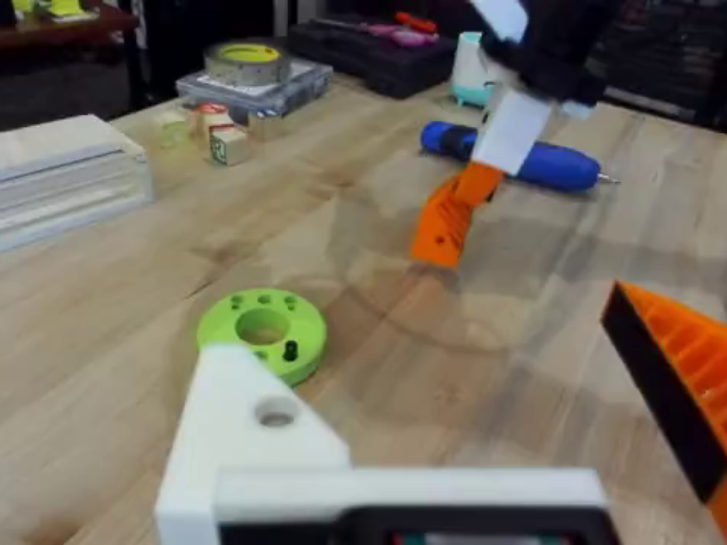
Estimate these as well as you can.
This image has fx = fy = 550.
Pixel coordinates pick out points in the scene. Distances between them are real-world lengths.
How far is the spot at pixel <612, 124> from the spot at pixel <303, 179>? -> ~49.7 cm
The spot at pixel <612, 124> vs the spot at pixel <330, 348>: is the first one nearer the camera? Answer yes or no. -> no
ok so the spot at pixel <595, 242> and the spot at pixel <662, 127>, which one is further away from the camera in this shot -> the spot at pixel <662, 127>
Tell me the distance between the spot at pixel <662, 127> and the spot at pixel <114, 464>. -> ~85.3 cm
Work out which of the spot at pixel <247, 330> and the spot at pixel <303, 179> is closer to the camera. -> the spot at pixel <247, 330>
